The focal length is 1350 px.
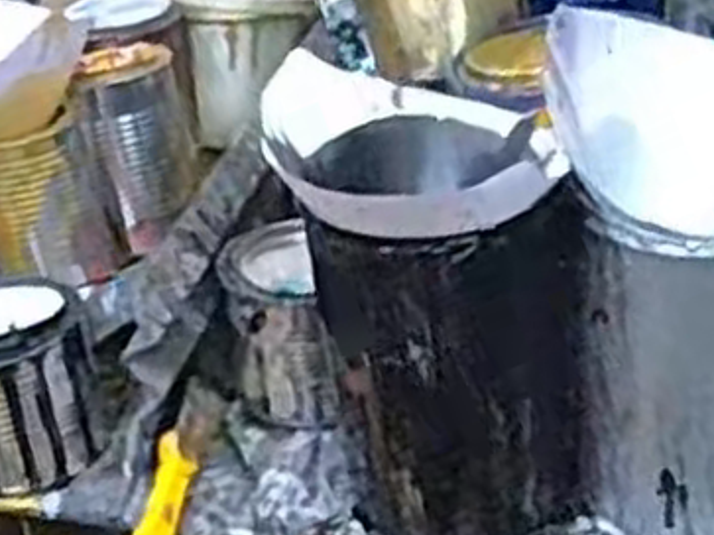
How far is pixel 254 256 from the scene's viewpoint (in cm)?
62.3

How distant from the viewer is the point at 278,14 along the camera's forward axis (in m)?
0.820

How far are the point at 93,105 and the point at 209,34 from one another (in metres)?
0.119

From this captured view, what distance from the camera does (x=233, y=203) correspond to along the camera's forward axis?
644mm

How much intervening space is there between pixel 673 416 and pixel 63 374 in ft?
0.825

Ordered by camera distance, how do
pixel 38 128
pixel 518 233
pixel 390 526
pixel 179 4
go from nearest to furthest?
pixel 518 233 → pixel 390 526 → pixel 38 128 → pixel 179 4

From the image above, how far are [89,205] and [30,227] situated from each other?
0.136 ft

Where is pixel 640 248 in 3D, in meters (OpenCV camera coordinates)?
(0.097, -0.007, 0.472)

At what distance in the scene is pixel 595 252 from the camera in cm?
49.0

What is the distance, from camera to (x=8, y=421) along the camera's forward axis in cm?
58.3

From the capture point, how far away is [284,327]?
1.962ft

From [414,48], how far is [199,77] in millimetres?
137

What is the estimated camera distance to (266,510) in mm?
578

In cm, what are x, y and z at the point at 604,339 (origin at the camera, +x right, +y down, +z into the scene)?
(9.1, 2.6, 51.0)

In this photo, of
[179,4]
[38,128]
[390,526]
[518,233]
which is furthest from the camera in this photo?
[179,4]

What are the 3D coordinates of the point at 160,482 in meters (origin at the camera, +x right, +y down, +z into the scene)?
(-0.084, 0.092, 0.579)

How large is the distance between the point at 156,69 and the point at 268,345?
0.204 meters

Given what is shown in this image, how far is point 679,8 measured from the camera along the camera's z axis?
65.2 cm

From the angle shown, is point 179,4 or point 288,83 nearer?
point 288,83

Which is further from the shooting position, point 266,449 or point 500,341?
point 266,449

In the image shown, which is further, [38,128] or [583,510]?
[38,128]

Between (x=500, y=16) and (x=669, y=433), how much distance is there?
13.04 inches

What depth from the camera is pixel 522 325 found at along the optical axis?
1.720ft
